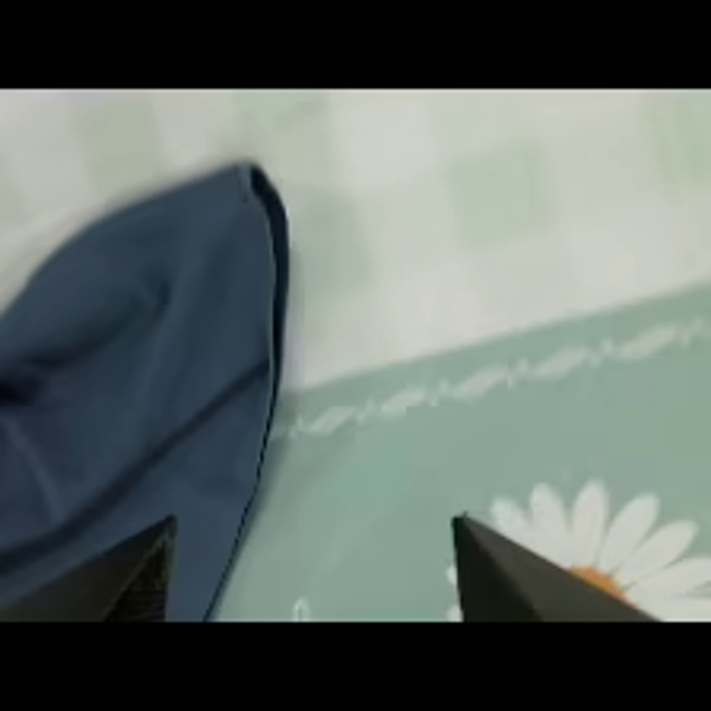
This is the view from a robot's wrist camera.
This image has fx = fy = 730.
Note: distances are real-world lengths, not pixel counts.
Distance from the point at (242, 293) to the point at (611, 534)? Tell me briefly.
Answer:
Looks like 20.7 centimetres.
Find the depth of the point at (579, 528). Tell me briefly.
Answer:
34.0 centimetres.
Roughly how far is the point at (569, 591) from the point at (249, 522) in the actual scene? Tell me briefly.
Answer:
That's roughly 25.3 centimetres.
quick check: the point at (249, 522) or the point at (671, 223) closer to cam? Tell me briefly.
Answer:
The point at (671, 223) is the nearer one.
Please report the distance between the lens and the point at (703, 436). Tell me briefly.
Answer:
Looks like 31.9 centimetres.
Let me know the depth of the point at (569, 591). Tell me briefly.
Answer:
Looks like 14.4 centimetres.
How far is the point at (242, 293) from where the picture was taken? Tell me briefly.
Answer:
Depth: 35.4 centimetres.
